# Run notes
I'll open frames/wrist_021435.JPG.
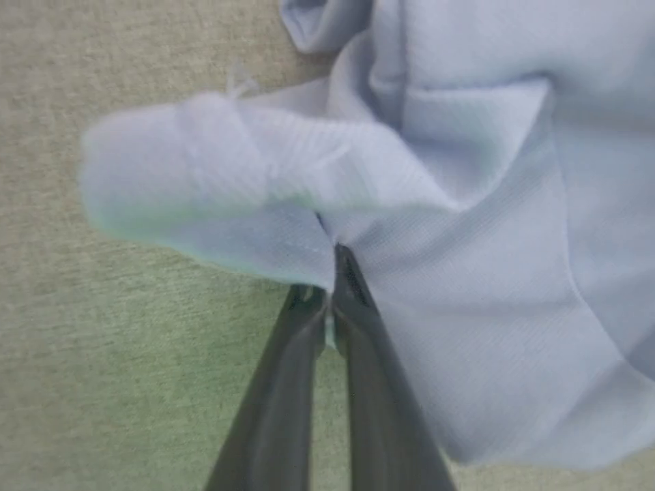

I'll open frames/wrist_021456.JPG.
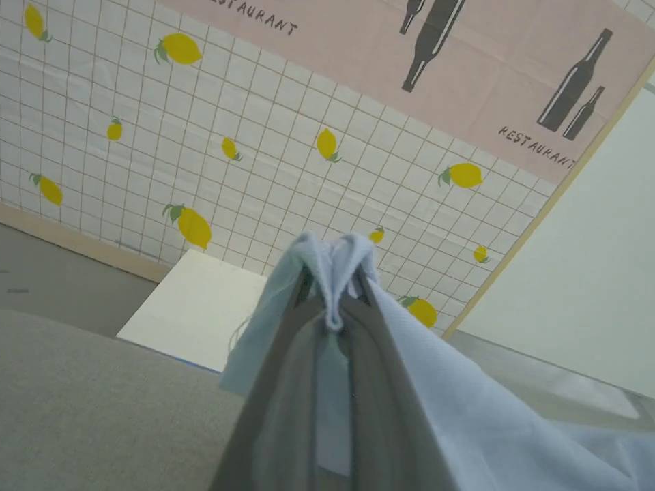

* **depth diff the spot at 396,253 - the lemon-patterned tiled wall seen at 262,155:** 3.9 in.
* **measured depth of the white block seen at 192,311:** 25.4 in.
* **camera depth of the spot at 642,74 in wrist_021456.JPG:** 22.5 in.
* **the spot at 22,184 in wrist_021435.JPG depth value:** 3.2 in.
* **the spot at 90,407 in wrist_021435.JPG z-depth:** 3.6 in.
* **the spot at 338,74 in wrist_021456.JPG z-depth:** 23.2 in.
